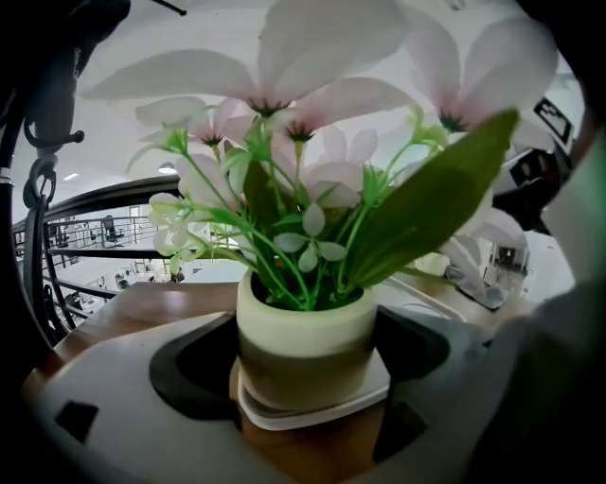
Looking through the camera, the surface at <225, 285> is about 30.0 centimetres away.
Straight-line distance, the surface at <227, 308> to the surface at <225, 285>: 10.2 centimetres.
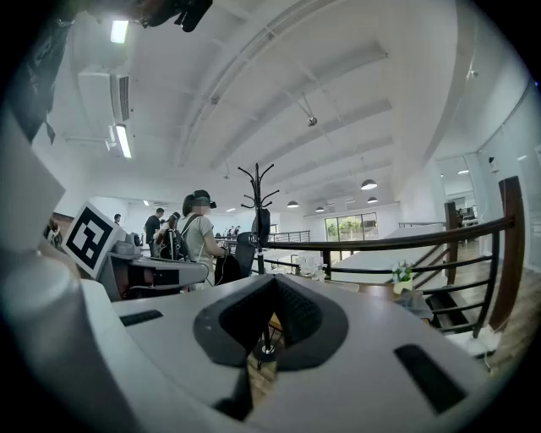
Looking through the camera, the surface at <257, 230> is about 100.6 centimetres away.
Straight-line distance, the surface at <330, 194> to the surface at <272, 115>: 450.3 centimetres.
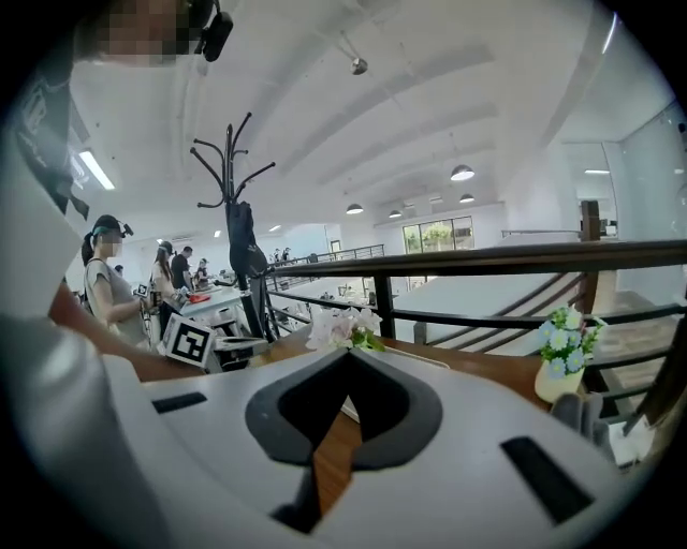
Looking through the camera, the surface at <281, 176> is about 395.1 centimetres away.
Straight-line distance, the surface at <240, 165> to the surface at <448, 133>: 469.3 centimetres.
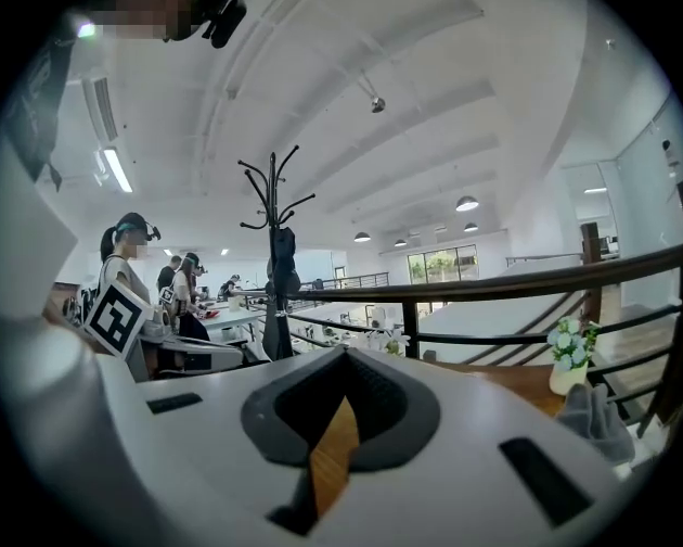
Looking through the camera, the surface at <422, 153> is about 280.3 centimetres away.
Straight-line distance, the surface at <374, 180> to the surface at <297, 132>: 231.5 centimetres.
